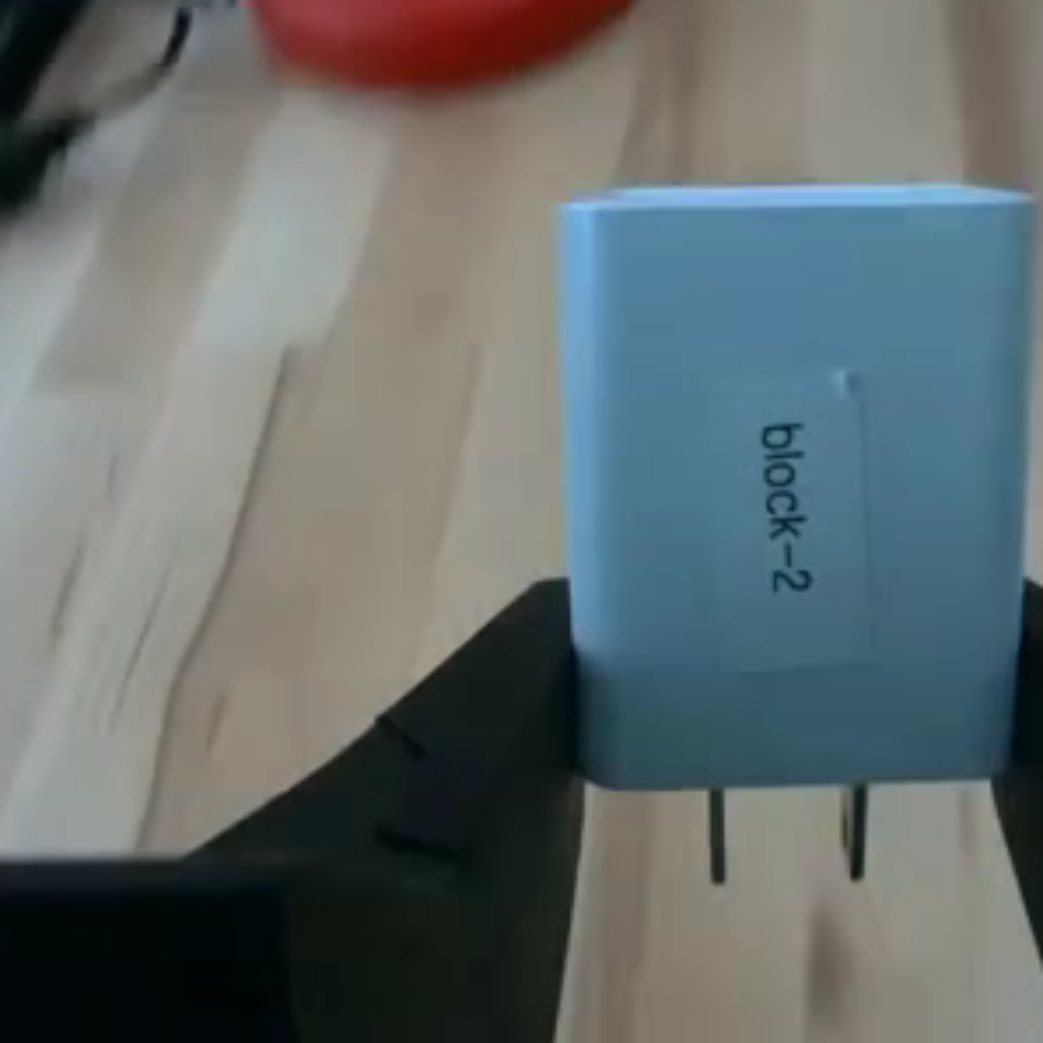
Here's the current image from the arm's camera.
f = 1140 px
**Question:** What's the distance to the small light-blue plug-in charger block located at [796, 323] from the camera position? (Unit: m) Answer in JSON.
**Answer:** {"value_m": 0.08}

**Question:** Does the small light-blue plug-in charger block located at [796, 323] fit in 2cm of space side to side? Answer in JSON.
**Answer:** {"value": false}

